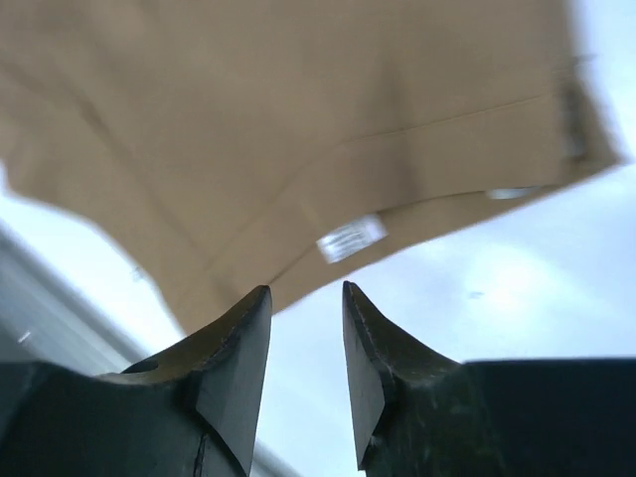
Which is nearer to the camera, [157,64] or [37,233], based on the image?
[157,64]

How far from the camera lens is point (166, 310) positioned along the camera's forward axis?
1.180 ft

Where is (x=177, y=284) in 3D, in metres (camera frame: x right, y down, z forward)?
(-0.123, 0.037, 0.338)

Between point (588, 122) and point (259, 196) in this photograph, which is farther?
point (259, 196)

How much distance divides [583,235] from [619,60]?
3.35 inches

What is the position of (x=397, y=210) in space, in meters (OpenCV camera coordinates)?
(0.047, -0.019, 0.239)

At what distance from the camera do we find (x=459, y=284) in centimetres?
24.3

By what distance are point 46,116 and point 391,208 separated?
1.057 ft

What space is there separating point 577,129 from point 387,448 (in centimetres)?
19.6

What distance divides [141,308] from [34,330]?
20.0cm

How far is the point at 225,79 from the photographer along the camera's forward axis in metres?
0.260

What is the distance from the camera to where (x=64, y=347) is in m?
0.449

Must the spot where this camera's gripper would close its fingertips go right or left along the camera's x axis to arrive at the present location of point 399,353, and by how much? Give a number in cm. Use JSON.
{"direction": "right", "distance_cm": 2.2}

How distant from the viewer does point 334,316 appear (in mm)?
287

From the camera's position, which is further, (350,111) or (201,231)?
(201,231)

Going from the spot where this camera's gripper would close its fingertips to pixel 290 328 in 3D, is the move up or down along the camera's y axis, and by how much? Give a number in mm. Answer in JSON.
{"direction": "down", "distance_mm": 49}

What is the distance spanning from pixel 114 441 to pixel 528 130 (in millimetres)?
213

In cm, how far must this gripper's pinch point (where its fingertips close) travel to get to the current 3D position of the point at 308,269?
13.0

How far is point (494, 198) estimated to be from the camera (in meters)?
0.219

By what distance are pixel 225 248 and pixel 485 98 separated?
8.04 inches

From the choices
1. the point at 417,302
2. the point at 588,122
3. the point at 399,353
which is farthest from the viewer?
the point at 417,302

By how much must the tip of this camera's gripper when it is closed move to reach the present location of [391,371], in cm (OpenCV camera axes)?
(1.8, 0.3, -8.1)

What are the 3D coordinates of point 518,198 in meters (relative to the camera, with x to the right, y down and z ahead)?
(0.109, -0.024, 0.215)

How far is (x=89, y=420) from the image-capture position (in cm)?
3.9

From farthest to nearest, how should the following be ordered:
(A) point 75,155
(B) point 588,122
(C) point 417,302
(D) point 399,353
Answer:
(A) point 75,155
(C) point 417,302
(B) point 588,122
(D) point 399,353

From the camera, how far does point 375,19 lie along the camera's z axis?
8.45 inches

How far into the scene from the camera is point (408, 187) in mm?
227
